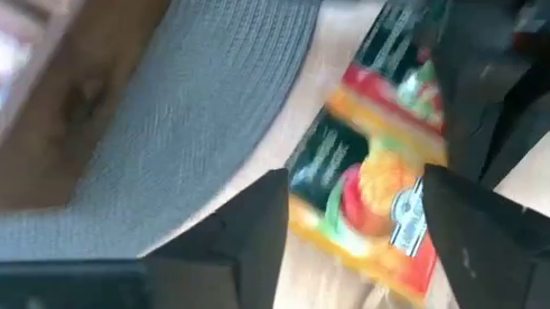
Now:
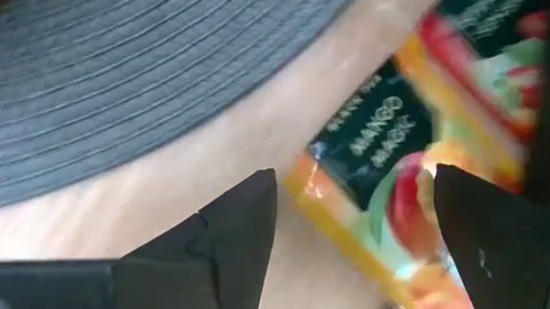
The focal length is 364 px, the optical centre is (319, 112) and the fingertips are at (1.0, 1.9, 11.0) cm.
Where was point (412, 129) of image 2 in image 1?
[349, 149]
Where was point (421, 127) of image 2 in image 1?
[358, 146]
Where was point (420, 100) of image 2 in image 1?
[355, 129]
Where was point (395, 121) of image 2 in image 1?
[336, 146]
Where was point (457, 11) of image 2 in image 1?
[370, 63]
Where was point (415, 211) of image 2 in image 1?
[361, 207]
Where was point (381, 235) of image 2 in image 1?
[338, 227]
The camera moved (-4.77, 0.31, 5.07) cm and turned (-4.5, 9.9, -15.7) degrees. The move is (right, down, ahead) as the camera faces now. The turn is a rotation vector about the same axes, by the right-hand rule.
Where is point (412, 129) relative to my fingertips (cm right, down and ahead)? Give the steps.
Same point in image 1: (349, 149)
Lens distortion: small
Corrected for the turn = (349, 149) rotated by (4.5, -9.9, 15.7) degrees = (279, 119)
Shift in x = 279 − 412 = -133 px
Pixels from centre = 279 − 319 = -40 px
Depth = (focal length × move right − pixels from centre × move ahead) ÷ shift = (364 × (-4.77) − (-40) × 5.07) ÷ (-133) = (-1736.28 − (-202.8)) ÷ (-133) = -1533.48 ÷ (-133) = 11.5 cm
Right of the camera = (x − centre x) × depth ÷ focal length = (412 − 319) × 11.5 ÷ 364 = 2.9 cm
Down from the camera = (y − centre y) × depth ÷ focal length = (129 − 112) × 11.5 ÷ 364 = 0.5 cm
From the fingertips = (right, down, depth) − fingertips = (2.9, 0.5, 11.5) − (1.0, 1.9, 11.0) = (1.9, -1.4, 0.5) cm
Would the fingertips close on that exact spot? maybe
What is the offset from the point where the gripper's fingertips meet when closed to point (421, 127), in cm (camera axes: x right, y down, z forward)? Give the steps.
Same point in image 1: (358, 146)
Lens distortion: small
Corrected for the turn = (358, 146) rotated by (4.5, -9.9, 15.7) degrees = (289, 118)
Shift in x = 289 − 421 = -132 px
Pixels from centre = 289 − 319 = -30 px
Depth = (focal length × move right − pixels from centre × move ahead) ÷ shift = (364 × (-4.77) − (-30) × 5.07) ÷ (-132) = (-1736.28 − (-152.1)) ÷ (-132) = -1584.18 ÷ (-132) = 12.0 cm
Right of the camera = (x − centre x) × depth ÷ focal length = (421 − 319) × 12.0 ÷ 364 = 3.4 cm
Down from the camera = (y − centre y) × depth ÷ focal length = (127 − 112) × 12.0 ÷ 364 = 0.5 cm
From the fingertips = (right, down, depth) − fingertips = (3.4, 0.5, 12.0) − (1.0, 1.9, 11.0) = (2.4, -1.4, 1.0) cm
Would the fingertips close on that exact spot? maybe
